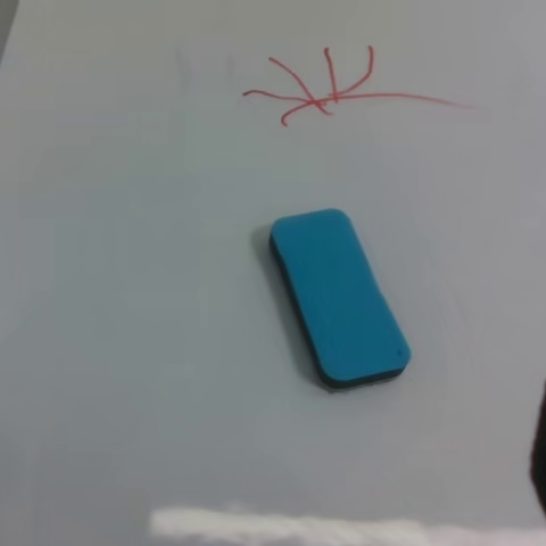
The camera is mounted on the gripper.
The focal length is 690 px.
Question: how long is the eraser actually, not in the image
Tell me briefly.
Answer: My estimate is 10.4 cm.

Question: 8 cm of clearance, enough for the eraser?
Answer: Yep

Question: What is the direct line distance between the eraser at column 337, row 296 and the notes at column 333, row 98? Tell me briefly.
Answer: Around 15.5 cm, point to point.

